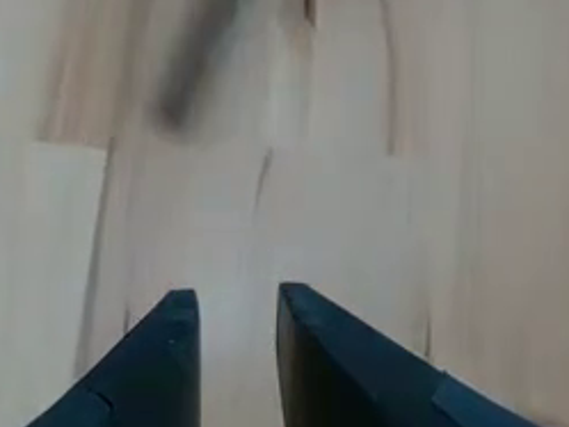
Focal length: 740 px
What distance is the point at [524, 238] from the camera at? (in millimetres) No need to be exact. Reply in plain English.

The scene depth at the point at [524, 238] is 198 millimeters.

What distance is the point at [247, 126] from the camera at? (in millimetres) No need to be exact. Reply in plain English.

The scene depth at the point at [247, 126] is 204 millimeters.

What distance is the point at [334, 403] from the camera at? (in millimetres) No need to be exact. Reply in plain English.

The scene depth at the point at [334, 403] is 81 millimeters.

